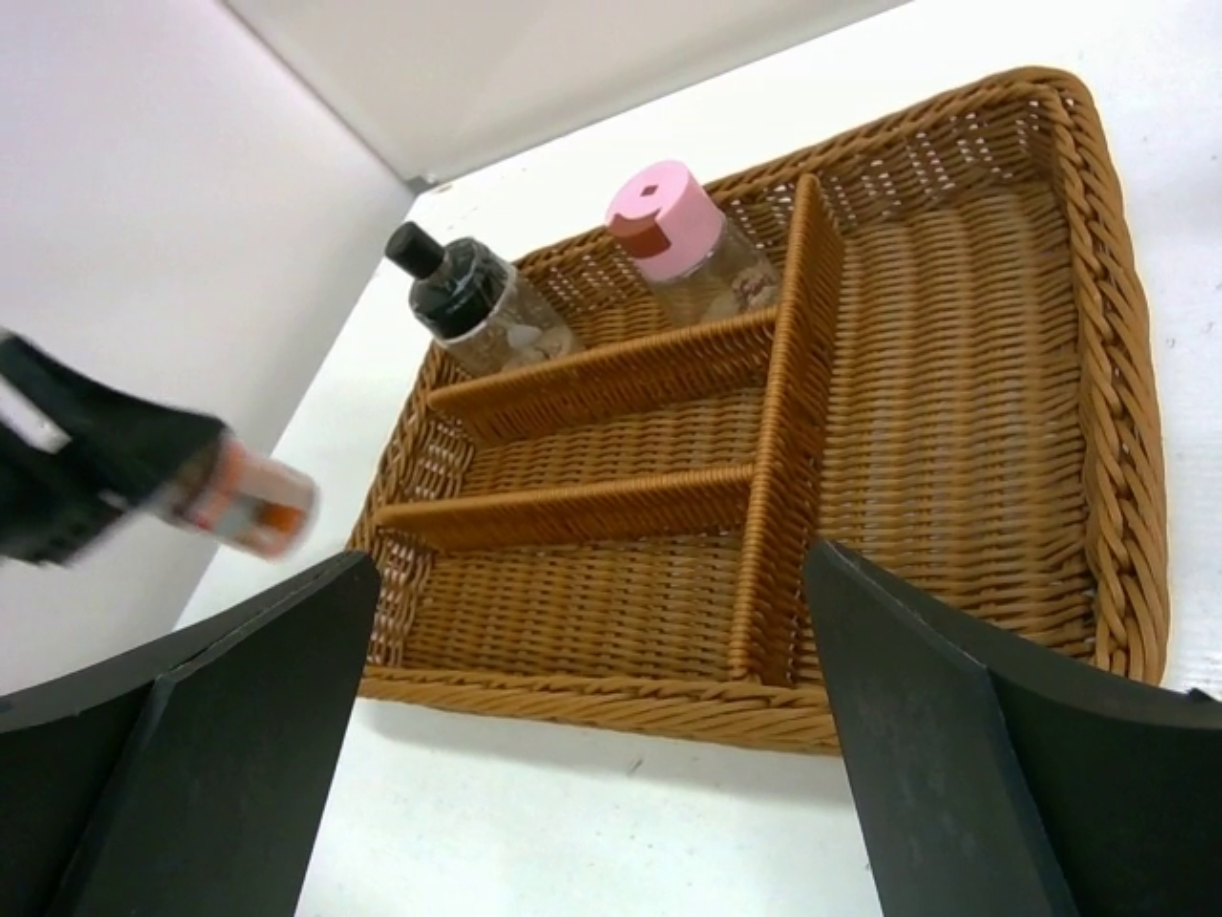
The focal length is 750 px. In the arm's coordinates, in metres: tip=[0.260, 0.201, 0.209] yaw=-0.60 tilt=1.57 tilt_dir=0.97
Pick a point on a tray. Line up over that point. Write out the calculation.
Tray: at (587, 526)
Spot straight below the gripper: (895, 786)
Offset right in the picture ≈ -0.119 m
Offset up in the picture ≈ 0.146 m
Picture right, in the arm's axes = (cos(yaw), sin(yaw)) = (cos(-0.60), sin(-0.60)) = (0.825, -0.565)
Picture up, in the arm's axes = (-sin(yaw), cos(yaw)) = (0.565, 0.825)
Move = offset right * picture right + offset up * picture up = -0.119 * (0.825, -0.565) + 0.146 * (0.565, 0.825) = (-0.016, 0.188) m
New position = tip + move = (0.260, 0.201) + (-0.016, 0.188) = (0.244, 0.389) m
Distance to move = sqrt((-0.016)^2 + 0.188^2) = 0.189 m
Lined up already (within 0.02 m)? 0.189 >= 0.02, so no
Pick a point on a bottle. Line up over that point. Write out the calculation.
Bottle: at (697, 262)
Spot straight below the gripper: (895, 786)
Offset right in the picture ≈ -0.011 m
Offset up in the picture ≈ 0.218 m
Picture right, in the arm's axes = (cos(yaw), sin(yaw)) = (cos(-0.60), sin(-0.60)) = (0.825, -0.565)
Picture up, in the arm's axes = (-sin(yaw), cos(yaw)) = (0.565, 0.825)
Move = offset right * picture right + offset up * picture up = -0.011 * (0.825, -0.565) + 0.218 * (0.565, 0.825) = (0.114, 0.186) m
New position = tip + move = (0.260, 0.201) + (0.114, 0.186) = (0.374, 0.387) m
Distance to move = sqrt(0.114^2 + 0.186^2) = 0.218 m
Lined up already (within 0.02 m)? 0.218 >= 0.02, so no
